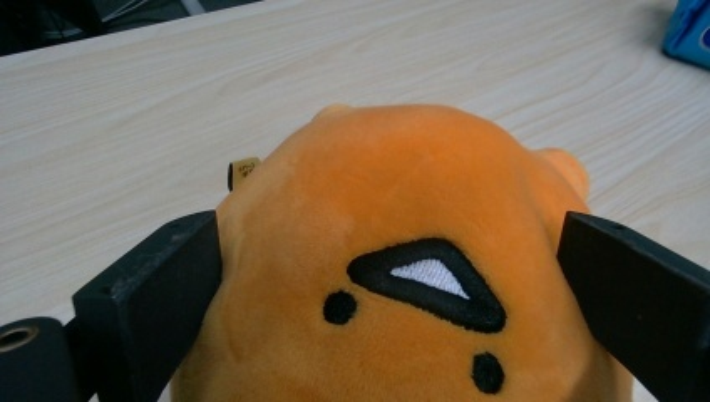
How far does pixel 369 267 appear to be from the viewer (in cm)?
7.0

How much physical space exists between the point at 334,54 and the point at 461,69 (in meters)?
0.102

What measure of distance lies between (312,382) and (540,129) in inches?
9.55

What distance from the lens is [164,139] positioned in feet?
0.741

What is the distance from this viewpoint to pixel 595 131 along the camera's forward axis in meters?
0.252

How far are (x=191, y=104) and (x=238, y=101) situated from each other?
31mm

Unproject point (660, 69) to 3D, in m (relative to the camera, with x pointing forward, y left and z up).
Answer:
(0.305, -0.258, 0.111)

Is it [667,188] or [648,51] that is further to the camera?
[648,51]

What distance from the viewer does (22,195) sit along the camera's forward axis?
0.641 feet

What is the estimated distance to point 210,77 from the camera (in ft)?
0.871

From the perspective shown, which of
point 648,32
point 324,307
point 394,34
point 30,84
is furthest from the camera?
point 648,32

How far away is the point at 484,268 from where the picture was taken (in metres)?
0.070

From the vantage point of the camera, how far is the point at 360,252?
71mm

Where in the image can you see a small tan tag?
(243, 173)

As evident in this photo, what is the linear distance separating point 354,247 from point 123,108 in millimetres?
241

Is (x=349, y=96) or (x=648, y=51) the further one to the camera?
(x=648, y=51)

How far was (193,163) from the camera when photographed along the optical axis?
0.706 feet

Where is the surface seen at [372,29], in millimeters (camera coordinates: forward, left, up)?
(319, -15, 151)
